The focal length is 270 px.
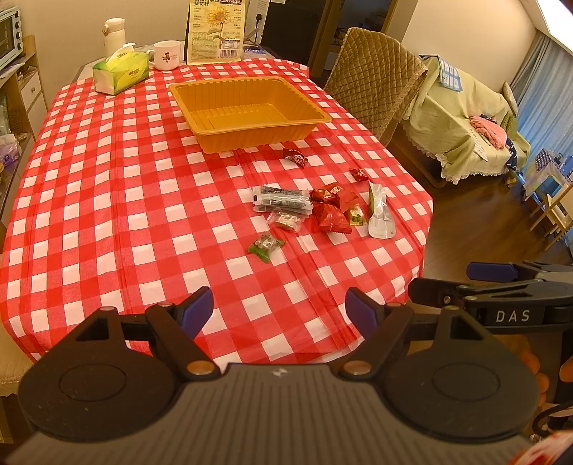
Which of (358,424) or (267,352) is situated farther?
(267,352)

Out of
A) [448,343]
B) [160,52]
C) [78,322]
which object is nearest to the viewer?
[448,343]

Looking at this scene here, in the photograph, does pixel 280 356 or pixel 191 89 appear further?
pixel 191 89

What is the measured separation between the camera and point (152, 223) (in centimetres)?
34.4

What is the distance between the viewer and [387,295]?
1.149 ft

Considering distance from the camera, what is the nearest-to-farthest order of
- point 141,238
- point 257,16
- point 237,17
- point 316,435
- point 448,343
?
point 316,435 → point 448,343 → point 141,238 → point 237,17 → point 257,16

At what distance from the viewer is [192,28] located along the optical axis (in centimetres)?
63.3

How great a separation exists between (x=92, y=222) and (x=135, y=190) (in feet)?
0.280

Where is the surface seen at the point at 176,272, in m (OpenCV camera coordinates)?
(-0.127, 0.057, 0.308)

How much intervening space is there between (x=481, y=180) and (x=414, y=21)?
184.6cm

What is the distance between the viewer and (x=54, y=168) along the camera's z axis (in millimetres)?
361

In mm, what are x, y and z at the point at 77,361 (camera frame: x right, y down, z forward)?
(-55, 37, 50)

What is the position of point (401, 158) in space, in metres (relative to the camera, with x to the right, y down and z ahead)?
(1.052, -0.590, 2.087)

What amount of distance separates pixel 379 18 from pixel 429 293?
191.58 inches

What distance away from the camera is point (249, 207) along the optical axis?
0.393 m

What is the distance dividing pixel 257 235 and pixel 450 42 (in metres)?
2.678

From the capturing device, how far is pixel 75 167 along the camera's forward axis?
37.2 centimetres

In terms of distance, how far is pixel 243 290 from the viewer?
31.5cm

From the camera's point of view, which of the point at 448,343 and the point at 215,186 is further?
the point at 215,186

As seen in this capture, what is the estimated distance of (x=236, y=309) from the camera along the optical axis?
0.980 feet

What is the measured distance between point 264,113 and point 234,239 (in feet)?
1.168

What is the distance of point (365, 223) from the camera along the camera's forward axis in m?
0.426

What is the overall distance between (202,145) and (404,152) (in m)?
2.169
